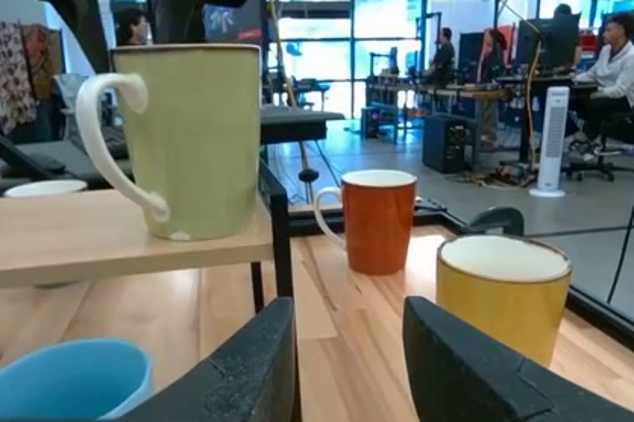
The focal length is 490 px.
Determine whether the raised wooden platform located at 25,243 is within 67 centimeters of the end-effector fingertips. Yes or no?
yes
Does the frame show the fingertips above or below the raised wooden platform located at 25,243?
below
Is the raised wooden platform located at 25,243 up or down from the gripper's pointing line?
down
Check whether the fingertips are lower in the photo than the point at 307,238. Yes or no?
yes
